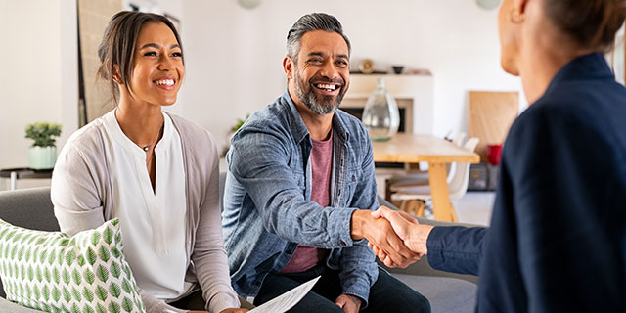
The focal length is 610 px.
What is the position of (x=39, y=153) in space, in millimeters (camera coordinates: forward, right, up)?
(3455, -1548, 19)

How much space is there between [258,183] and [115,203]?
1.22ft

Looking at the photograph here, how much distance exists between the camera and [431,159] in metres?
3.50

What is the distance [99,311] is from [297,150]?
2.44ft

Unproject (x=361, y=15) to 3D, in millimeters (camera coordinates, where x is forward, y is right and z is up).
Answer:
(8234, 654, 1908)

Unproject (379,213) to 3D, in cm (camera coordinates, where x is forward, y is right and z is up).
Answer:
(152, 16, -14)

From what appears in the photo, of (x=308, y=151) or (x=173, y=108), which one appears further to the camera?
(x=173, y=108)

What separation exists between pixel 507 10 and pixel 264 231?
1030 mm

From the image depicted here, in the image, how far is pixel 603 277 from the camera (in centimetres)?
66

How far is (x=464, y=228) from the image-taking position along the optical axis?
4.42 ft

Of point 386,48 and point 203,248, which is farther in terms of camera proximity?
point 386,48

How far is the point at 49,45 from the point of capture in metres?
4.11

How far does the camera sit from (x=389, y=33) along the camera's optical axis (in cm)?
823

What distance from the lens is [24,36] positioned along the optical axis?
4.00 meters

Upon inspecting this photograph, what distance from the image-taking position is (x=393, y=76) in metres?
8.05

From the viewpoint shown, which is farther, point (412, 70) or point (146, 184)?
point (412, 70)

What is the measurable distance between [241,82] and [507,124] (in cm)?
358

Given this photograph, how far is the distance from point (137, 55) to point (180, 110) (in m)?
5.00

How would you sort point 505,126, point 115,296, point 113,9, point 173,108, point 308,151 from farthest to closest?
1. point 505,126
2. point 173,108
3. point 113,9
4. point 308,151
5. point 115,296

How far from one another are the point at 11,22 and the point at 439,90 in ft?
18.4

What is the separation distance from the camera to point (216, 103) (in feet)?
24.6

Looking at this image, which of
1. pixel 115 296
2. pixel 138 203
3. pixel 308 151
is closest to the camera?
pixel 115 296

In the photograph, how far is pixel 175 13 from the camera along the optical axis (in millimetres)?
6293
